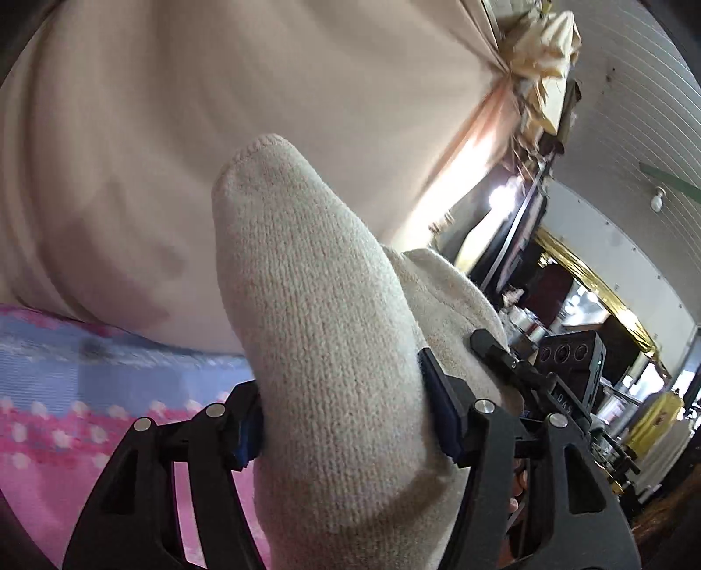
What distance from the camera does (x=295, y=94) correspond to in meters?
0.29

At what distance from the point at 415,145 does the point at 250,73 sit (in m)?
0.36

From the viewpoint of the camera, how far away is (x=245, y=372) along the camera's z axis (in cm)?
71.4

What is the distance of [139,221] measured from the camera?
1.023 feet

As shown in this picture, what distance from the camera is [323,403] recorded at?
0.260ft

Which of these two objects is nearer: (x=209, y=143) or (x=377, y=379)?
(x=377, y=379)

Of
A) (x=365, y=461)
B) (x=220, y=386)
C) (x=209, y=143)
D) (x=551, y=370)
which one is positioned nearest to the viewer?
(x=365, y=461)

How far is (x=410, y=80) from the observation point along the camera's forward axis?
355mm

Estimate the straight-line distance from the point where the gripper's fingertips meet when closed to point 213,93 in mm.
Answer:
322

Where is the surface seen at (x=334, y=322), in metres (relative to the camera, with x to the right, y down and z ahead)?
(-0.005, 0.013, 0.093)

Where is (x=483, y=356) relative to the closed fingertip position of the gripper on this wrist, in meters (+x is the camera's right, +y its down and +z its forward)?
(0.096, 0.016, 0.039)

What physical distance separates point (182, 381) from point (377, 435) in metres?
0.65

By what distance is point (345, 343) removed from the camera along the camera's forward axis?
9.1 centimetres

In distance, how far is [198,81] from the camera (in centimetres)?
20.5

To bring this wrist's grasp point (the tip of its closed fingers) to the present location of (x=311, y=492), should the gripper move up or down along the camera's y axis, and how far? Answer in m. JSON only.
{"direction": "down", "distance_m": 0.033}

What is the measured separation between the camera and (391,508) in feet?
0.22

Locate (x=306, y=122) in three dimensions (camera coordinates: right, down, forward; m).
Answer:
(-0.062, -0.234, 0.336)

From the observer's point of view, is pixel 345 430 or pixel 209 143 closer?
pixel 345 430

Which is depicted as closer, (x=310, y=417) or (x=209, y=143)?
(x=310, y=417)

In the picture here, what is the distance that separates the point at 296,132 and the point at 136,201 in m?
0.26

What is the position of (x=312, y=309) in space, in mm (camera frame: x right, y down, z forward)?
(-13, 9, 93)

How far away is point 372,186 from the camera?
516mm

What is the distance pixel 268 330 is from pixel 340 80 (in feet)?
1.22

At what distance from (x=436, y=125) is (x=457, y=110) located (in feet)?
0.23

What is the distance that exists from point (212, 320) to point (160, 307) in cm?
13.8

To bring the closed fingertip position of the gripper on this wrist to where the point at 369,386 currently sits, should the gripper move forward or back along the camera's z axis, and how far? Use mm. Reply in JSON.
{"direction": "back", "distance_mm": 45}

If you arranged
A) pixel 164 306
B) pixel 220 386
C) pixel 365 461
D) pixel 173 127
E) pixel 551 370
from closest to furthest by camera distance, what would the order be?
1. pixel 365 461
2. pixel 551 370
3. pixel 173 127
4. pixel 164 306
5. pixel 220 386
